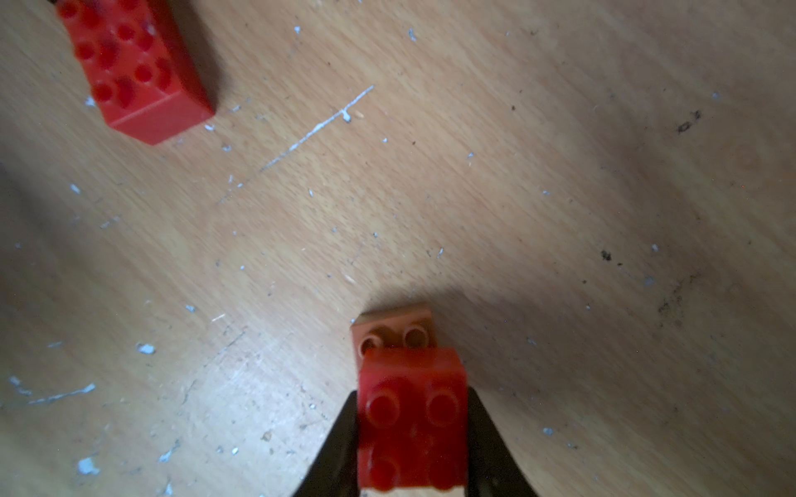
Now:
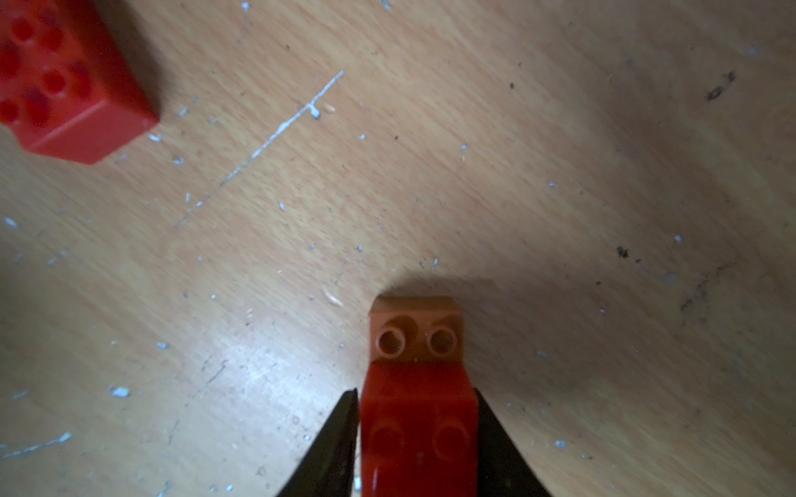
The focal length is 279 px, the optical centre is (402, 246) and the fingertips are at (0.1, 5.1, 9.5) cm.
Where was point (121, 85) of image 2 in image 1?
[190, 81]
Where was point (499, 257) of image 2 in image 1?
[497, 251]
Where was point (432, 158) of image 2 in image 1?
[443, 162]
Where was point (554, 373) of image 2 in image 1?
[543, 362]
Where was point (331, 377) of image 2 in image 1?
[340, 350]
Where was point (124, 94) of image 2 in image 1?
[192, 88]
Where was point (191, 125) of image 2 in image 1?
[241, 119]
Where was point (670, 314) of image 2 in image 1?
[649, 314]
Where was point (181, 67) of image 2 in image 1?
[239, 73]
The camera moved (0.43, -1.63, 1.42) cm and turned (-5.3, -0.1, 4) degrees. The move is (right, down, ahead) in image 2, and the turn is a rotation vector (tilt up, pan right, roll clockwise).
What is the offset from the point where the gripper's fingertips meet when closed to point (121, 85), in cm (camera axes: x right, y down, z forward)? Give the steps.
In image 1: (190, 81)
Lens distortion: small
With the camera's turn undone = (190, 81) rotated by (5.3, 0.1, -4) degrees = (166, 61)
Shift in x = 166 − 121 = 45 px
Pixels from centre = 166 − 402 = -236 px
Depth = (focal length × move right − pixels from centre × move ahead) / shift = (279 × 0.43 − (-236) × 1.42) / 45 = (119.97 − (-335.12)) / 45 = 455.09 / 45 = 10.1 cm
Right of the camera ≈ -10.2 cm
Down from the camera ≈ -5.4 cm
Offset = (right, down, depth) − fingertips = (-10.2, -5.4, 10.1) − (0.1, 5.1, 9.5) = (-10.3, -10.5, 0.6) cm
Between the fingers? no
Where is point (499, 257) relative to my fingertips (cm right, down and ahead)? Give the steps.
In image 1: (497, 251)
Lens distortion: small
With the camera's turn undone = (497, 251) rotated by (5.3, 0.1, -4) degrees = (497, 218)
Shift in y = 218 − 257 = -39 px
Pixels from centre = 218 − 246 = -28 px
Depth = (focal length × move down − pixels from centre × move ahead) / shift = (279 × (-1.63) − (-28) × 1.42) / (-39) = (-454.77 − (-39.76)) / (-39) = -415.01 / (-39) = 10.6 cm
Right of the camera = (x − centre x) × depth / focal length = (499 − 402) × 10.6 / 279 = 3.7 cm
Down from the camera = (y − centre y) × depth / focal length = (257 − 246) × 10.6 / 279 = 0.4 cm
Offset = (right, down, depth) − fingertips = (3.7, 0.4, 10.6) − (0.1, 5.1, 9.5) = (3.6, -4.7, 1.1) cm
Between the fingers? no
